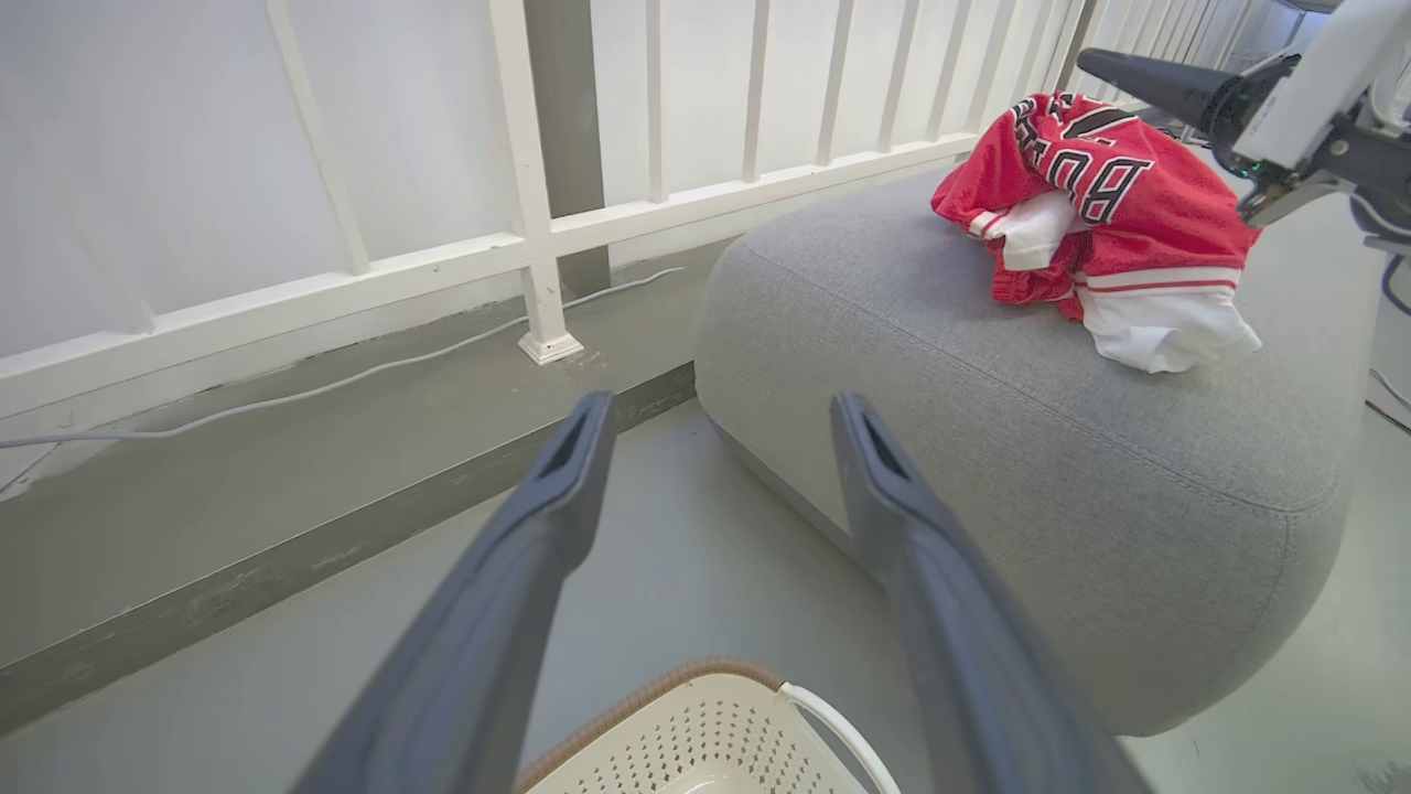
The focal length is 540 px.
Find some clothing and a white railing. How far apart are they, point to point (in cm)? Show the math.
Clothing: pixel (1095, 205), depth ~ 36.0 cm
White railing: pixel (1159, 29), depth ~ 200.0 cm
Difference across the image ~ 196.6 cm
Depth difference = 200.0 - 36.0 = 164.0 cm
Distance = sqrt(difference across the image**2 + depth difference**2) = sqrt(196.6**2 + 164.0**2) = 256.0 cm
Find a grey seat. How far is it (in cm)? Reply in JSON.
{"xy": [1143, 489], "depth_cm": 32.4}
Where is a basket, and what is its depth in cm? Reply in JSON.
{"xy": [708, 735], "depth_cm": 42.3}
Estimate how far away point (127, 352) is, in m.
0.461
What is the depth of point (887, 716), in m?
0.489
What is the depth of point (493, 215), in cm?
86.5
